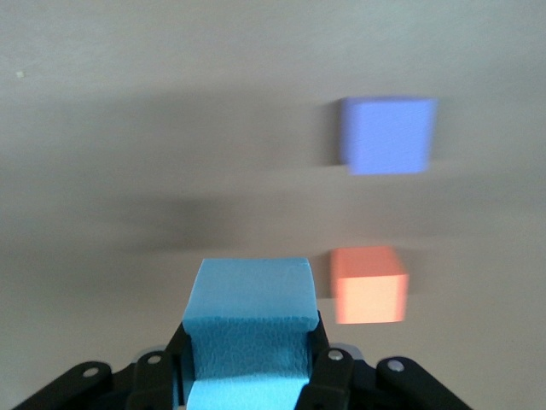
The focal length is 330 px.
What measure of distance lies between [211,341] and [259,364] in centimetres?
2.2

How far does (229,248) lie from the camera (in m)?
0.39

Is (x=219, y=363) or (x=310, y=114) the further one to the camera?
(x=310, y=114)

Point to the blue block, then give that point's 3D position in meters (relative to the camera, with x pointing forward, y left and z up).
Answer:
[249, 330], at (0.135, 0.010, -0.051)

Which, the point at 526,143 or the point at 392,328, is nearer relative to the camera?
the point at 526,143

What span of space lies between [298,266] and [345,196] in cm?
19.3

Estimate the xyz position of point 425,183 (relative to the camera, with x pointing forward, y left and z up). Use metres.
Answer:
(0.347, -0.158, 0.024)

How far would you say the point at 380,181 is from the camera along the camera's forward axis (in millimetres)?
348

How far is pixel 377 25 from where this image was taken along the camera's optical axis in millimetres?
289

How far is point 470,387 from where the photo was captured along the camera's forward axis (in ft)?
1.52

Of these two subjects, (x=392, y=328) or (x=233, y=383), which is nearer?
(x=233, y=383)

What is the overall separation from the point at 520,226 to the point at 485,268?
0.201 feet

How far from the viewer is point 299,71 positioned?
307mm

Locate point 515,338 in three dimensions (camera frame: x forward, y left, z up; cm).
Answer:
(42.5, -31.3, -17.2)

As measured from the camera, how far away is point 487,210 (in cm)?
35.7

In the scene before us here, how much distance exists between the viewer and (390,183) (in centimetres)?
34.8

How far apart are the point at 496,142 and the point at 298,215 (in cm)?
21.3

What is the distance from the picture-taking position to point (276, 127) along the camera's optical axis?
0.33 metres
